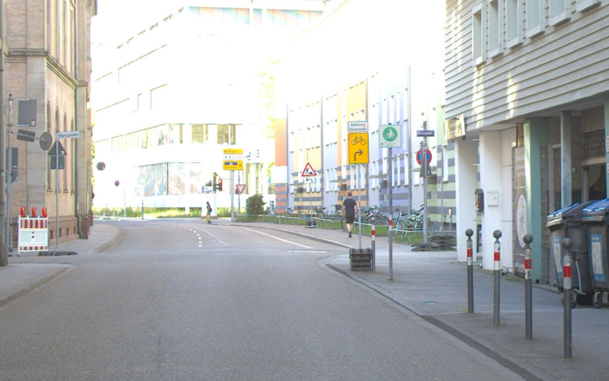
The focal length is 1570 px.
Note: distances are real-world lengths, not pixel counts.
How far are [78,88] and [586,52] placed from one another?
110ft

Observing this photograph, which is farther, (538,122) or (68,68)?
(68,68)

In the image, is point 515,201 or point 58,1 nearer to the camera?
point 515,201

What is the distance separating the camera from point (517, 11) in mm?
29790

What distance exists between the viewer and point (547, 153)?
2853cm

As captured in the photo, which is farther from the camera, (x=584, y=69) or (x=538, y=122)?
(x=538, y=122)

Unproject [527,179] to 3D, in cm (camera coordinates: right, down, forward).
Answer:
(438, -21, 3075)

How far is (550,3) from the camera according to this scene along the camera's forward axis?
2719cm

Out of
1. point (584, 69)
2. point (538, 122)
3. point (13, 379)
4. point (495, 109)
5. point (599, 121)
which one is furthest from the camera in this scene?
point (495, 109)

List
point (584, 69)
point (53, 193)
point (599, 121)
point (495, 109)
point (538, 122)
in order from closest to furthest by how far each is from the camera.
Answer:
point (584, 69) → point (599, 121) → point (538, 122) → point (495, 109) → point (53, 193)

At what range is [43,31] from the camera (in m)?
48.4

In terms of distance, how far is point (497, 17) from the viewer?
104 feet

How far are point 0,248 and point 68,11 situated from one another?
20147mm

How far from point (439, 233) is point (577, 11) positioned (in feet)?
101

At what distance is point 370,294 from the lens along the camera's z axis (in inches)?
1024

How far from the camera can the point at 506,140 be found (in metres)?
33.3

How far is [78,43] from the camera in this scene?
2188 inches

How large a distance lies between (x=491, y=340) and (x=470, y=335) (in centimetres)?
72

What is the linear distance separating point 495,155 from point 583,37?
9.23 meters

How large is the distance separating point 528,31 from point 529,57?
511 mm

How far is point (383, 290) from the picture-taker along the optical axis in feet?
89.3

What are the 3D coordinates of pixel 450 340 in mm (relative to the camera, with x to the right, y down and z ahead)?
(1649, 1678, 17705)

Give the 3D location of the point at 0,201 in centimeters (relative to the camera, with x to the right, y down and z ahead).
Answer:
(-626, 23, 3263)
